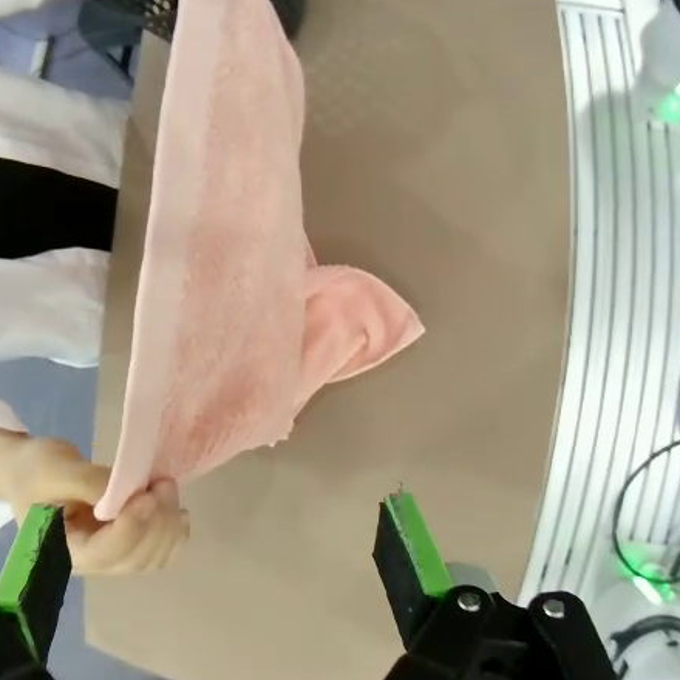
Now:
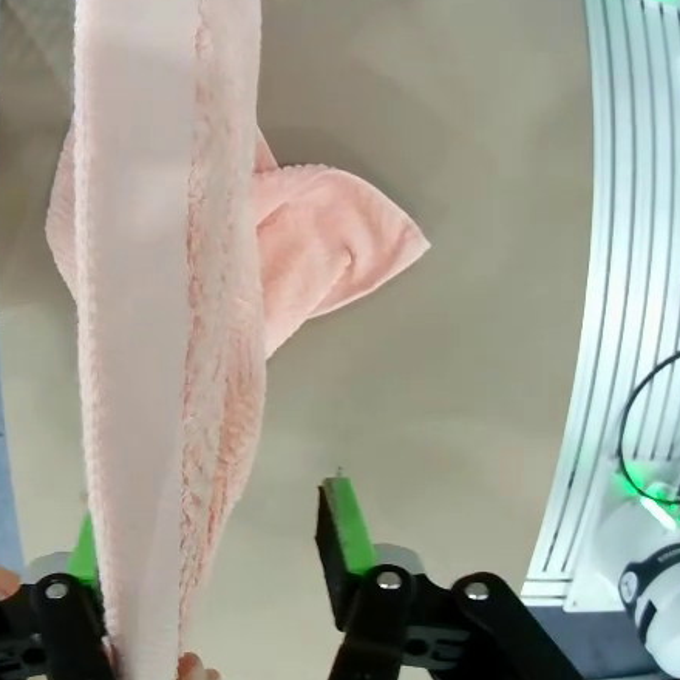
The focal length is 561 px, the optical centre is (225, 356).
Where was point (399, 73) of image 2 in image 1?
[414, 196]
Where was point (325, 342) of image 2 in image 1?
[344, 402]
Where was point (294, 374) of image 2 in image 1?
[318, 426]
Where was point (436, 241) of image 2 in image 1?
[432, 328]
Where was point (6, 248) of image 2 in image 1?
[115, 308]
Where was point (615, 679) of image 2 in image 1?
out of view
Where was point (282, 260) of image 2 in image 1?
[312, 334]
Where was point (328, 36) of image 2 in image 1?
[363, 166]
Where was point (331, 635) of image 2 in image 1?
[329, 662]
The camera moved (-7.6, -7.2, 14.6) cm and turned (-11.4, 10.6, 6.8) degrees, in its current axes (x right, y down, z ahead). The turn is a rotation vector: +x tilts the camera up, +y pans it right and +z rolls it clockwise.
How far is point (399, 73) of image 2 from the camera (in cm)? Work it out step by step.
Same point in image 1: (414, 196)
Lens distortion: too large to triangulate
Depth by eye ≈ 43.3 cm
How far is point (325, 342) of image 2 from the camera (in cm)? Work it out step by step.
Same point in image 1: (344, 402)
Lens distortion: small
With the camera's turn undone = (344, 402) rotated by (11.4, -10.6, -6.8) degrees = (237, 282)
Shift in x = 237 − 325 = -88 px
Pixels from centre = 237 − 225 = 12 px
Depth = (focal length × move right − pixels from centre × move ahead) ÷ shift = (561 × (-7.6) − 12 × 14.6) ÷ (-88) = (-4263.6 − 175.2) ÷ (-88) = -4438.8 ÷ (-88) = 50.4 cm
